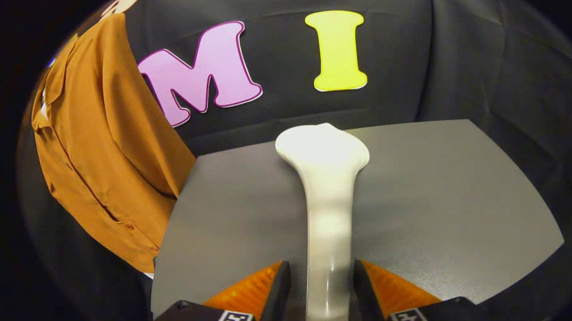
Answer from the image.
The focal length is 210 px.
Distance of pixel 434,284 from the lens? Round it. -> Maybe 10 cm.
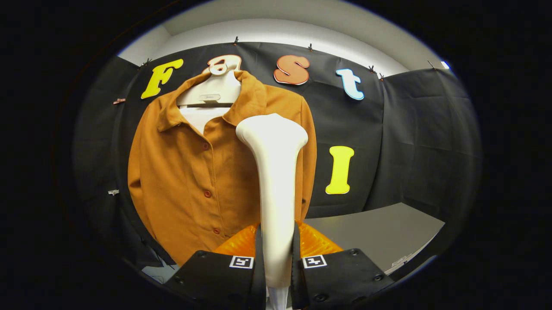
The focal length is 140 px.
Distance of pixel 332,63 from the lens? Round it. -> Maybe 65 cm.
